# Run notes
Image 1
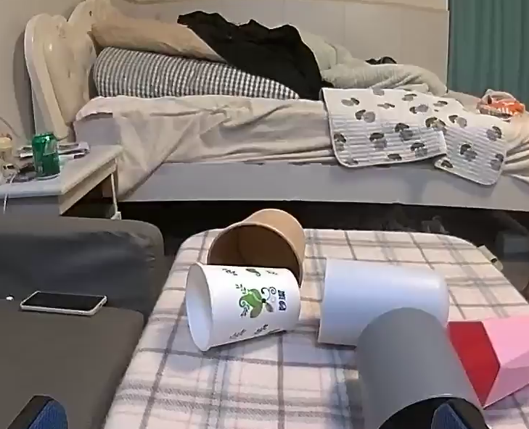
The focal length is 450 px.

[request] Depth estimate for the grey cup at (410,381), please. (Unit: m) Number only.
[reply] 0.22
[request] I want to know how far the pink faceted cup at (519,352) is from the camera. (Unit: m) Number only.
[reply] 0.26
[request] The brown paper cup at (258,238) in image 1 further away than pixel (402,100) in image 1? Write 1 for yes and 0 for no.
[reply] 0
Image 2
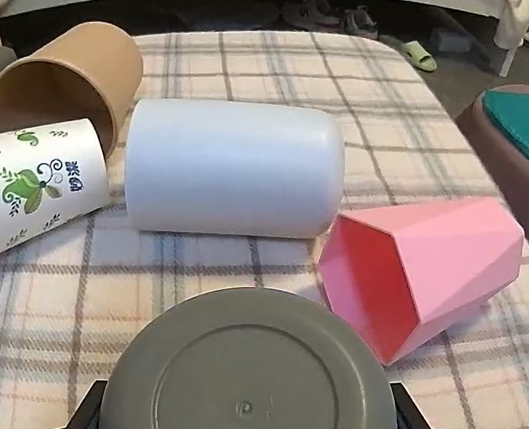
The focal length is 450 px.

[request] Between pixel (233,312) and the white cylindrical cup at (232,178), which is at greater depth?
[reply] white cylindrical cup at (232,178)
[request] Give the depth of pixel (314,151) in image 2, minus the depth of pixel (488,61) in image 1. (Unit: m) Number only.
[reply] -2.63
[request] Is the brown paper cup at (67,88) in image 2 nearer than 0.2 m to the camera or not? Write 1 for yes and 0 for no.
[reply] 0
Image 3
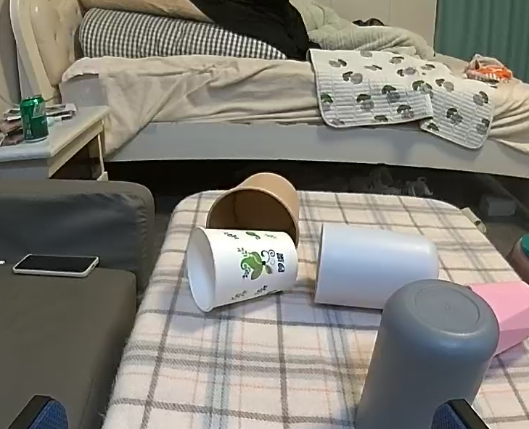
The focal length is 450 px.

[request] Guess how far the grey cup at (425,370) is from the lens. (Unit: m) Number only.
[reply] 0.21
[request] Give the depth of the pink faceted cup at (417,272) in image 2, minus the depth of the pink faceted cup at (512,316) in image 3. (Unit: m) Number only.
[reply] -0.13
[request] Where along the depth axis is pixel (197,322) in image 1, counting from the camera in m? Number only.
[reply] 0.37
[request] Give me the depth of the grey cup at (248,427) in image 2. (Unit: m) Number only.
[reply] 0.08
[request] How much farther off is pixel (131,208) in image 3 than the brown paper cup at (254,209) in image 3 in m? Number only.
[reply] 0.36
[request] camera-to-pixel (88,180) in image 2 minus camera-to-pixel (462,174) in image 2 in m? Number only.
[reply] -0.08
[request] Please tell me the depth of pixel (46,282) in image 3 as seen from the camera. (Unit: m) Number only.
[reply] 0.75
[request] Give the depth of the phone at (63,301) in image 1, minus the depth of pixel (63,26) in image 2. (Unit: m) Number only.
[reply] -0.56
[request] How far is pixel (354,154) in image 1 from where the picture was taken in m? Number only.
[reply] 1.49
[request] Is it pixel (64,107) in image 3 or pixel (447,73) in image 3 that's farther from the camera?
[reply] pixel (447,73) in image 3
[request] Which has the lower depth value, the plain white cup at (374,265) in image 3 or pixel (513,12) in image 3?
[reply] plain white cup at (374,265) in image 3
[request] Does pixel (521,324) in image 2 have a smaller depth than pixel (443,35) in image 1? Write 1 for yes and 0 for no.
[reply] 1
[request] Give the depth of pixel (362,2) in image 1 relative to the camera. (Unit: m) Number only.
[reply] 2.71
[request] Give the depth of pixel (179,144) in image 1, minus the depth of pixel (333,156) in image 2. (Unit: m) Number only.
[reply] 1.29
